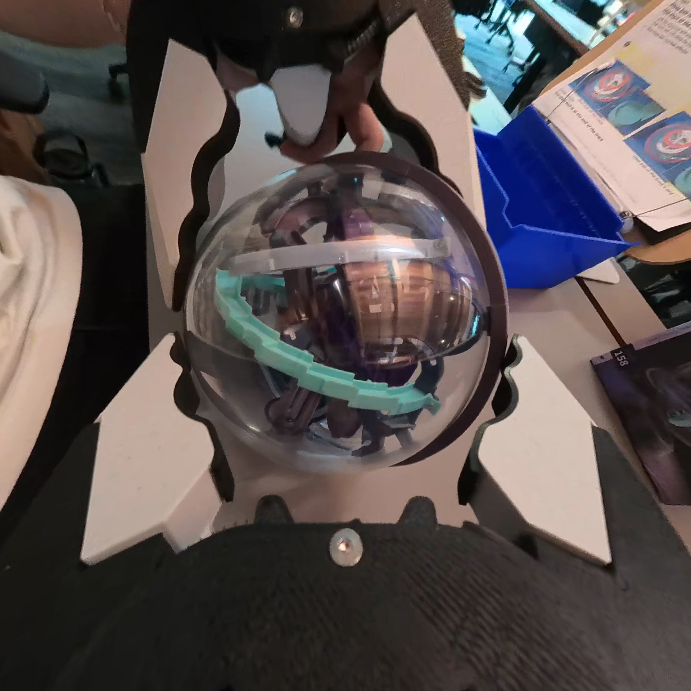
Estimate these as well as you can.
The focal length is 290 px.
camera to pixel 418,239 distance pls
11.2 cm

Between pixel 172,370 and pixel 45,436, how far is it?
21.3 cm

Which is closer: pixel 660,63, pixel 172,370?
pixel 172,370

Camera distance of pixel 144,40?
10.7 cm

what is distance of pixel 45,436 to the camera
21.6 cm

